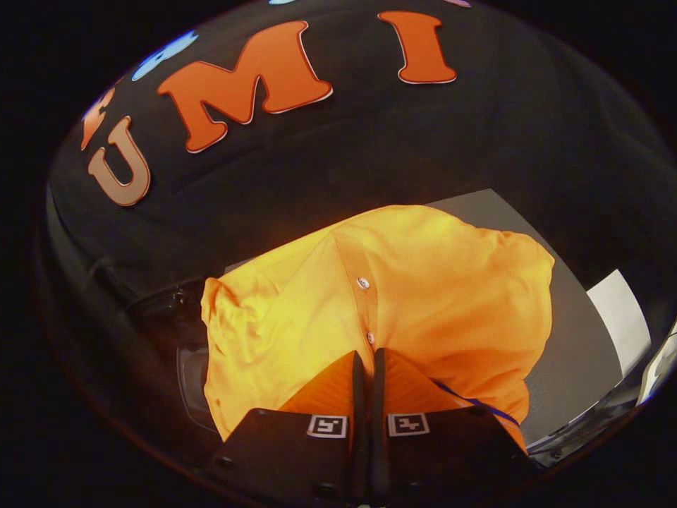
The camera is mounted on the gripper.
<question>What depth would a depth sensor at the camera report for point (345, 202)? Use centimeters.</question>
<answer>66.3 centimeters</answer>
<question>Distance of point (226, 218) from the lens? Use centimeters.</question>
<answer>64.2 centimeters</answer>
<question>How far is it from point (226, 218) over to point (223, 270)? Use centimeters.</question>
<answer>27.9 centimeters</answer>
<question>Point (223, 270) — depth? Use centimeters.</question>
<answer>81.7 centimeters</answer>
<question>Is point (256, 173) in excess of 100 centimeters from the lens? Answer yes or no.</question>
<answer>No</answer>
